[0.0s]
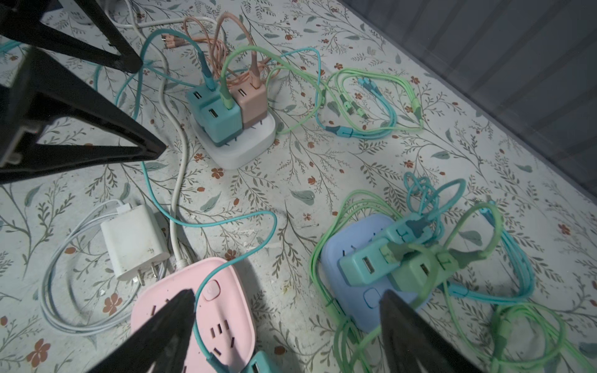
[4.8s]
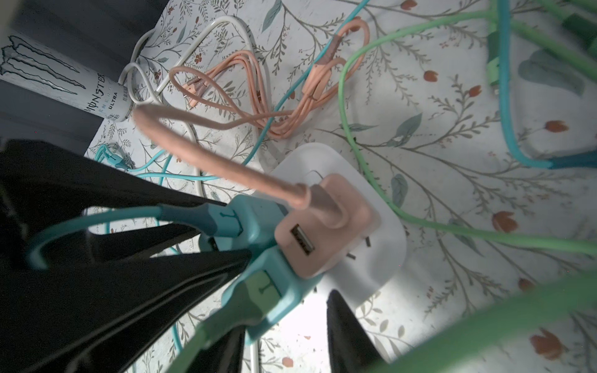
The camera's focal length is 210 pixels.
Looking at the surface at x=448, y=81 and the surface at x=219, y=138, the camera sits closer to the surface at x=448, y=81.
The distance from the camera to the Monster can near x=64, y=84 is 10.6 inches.
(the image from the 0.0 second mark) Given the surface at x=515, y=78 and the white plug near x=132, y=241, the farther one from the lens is the surface at x=515, y=78.
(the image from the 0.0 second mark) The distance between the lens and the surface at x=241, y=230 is 10.1 inches.
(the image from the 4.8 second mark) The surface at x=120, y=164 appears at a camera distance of 11.9 inches.
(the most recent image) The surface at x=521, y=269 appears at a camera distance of 4.3 inches.
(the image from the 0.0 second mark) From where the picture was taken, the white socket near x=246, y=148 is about 10.6 inches away.
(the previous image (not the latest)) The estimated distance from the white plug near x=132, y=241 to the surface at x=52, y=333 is 4.2 inches.
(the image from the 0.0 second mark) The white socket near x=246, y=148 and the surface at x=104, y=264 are 7.8 inches apart.
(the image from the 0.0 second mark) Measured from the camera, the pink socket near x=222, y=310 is 7.7 inches away.
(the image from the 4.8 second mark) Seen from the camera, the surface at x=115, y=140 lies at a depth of 13.6 inches.
